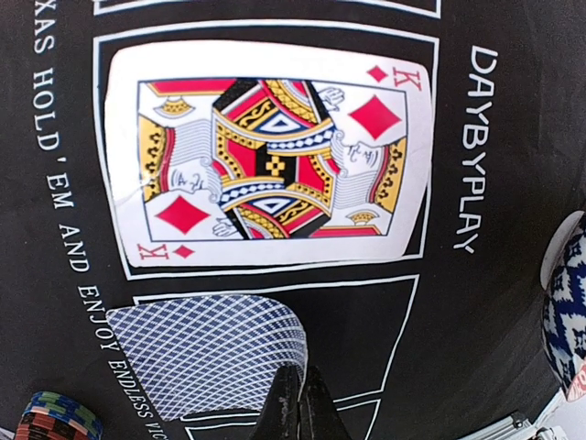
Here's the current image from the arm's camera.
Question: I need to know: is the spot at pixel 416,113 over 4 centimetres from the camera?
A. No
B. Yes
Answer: B

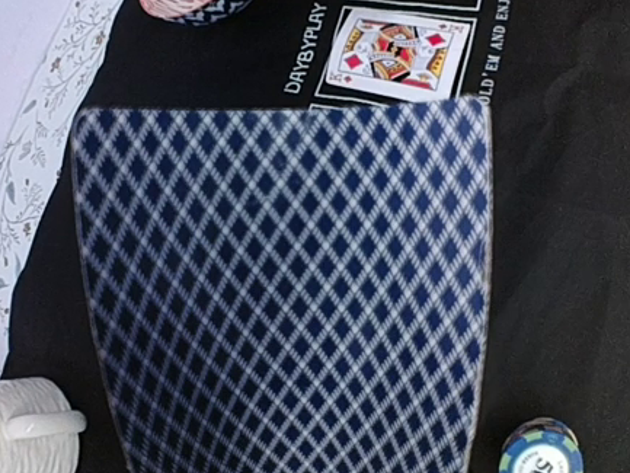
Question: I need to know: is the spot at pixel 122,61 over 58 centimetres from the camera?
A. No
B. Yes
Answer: A

